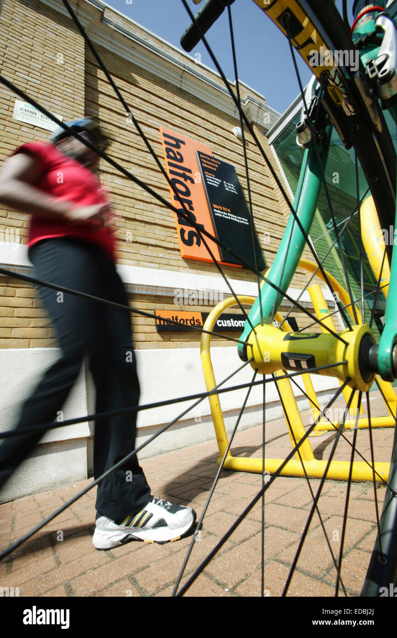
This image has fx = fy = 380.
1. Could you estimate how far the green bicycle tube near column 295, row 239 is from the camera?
16.2 inches
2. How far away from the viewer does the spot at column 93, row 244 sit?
16.3 inches
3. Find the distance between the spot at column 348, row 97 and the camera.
14.6 inches
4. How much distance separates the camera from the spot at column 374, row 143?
15.4 inches
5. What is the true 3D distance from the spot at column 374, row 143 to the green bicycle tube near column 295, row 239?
4.9 inches
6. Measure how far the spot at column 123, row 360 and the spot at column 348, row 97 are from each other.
14.2 inches
